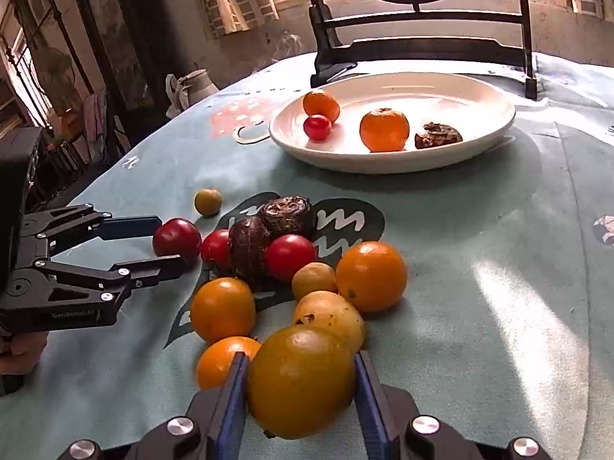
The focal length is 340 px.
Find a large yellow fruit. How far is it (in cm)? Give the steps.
Pixel: (301, 374)
Edges: (246, 382), (354, 382)
Apparent size = 354 − 246 = 108 px
Actual size ≈ 3.5 cm
Distance from the camera = focal length × actual size / apparent size = 340 × 3.5 / 108 = 11.0 cm
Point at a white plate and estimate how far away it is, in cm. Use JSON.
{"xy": [473, 106], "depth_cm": 31.7}
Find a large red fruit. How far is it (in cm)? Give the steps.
Pixel: (288, 252)
Edges: (268, 272), (307, 239)
Apparent size = √((307 − 268)² + (272 − 239)²) = 51 px
Actual size ≈ 3.1 cm
Distance from the camera = focal length × actual size / apparent size = 340 × 3.1 / 51 = 20.7 cm
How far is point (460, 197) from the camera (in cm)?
23.0
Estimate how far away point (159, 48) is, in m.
1.277
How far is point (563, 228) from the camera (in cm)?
17.7
